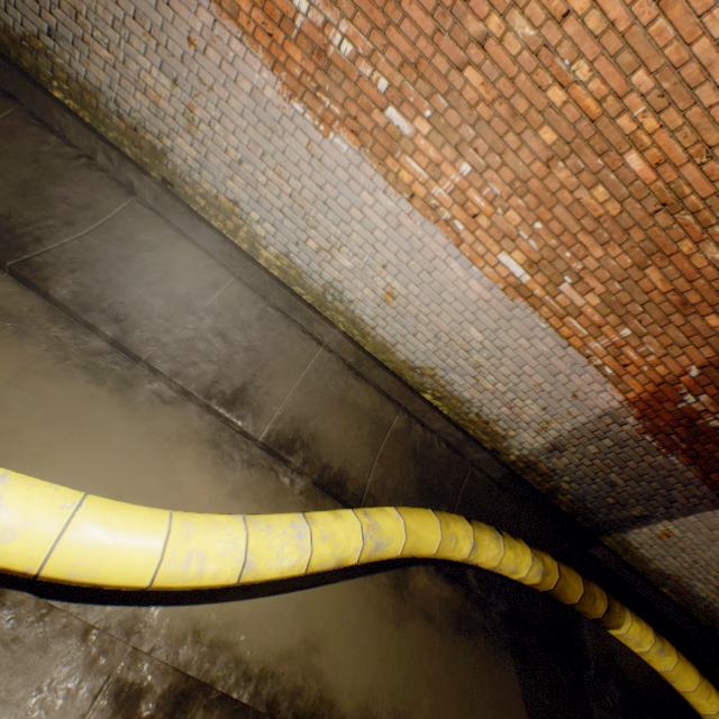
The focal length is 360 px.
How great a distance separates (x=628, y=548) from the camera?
17.1ft

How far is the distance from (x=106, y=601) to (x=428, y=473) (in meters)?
3.28

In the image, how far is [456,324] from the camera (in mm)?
3887

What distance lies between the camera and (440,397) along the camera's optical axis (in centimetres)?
449

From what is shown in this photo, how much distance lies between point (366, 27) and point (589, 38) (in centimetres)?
151

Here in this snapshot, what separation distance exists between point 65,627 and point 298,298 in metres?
3.18

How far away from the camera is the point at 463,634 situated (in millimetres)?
3721

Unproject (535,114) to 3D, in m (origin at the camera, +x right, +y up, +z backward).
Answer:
(1.29, 1.80, -2.64)

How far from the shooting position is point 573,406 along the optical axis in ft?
13.5

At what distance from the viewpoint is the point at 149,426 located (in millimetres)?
2998

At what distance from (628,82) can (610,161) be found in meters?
0.49

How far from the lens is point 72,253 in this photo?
330cm

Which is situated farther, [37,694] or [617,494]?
[617,494]

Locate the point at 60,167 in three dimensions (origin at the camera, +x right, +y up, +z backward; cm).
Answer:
(-294, 188, -353)

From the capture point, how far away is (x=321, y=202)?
351 centimetres

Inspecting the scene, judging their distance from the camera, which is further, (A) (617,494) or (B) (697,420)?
(A) (617,494)

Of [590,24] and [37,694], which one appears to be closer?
[37,694]

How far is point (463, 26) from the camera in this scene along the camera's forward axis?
8.10 ft

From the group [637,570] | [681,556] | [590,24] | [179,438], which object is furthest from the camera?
[637,570]

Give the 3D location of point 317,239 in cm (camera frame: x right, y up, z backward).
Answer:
(-44, 124, -373)

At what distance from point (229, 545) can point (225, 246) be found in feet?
9.86

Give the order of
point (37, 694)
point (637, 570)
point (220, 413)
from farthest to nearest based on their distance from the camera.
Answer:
point (637, 570) > point (220, 413) > point (37, 694)

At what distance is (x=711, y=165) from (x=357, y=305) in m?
2.96
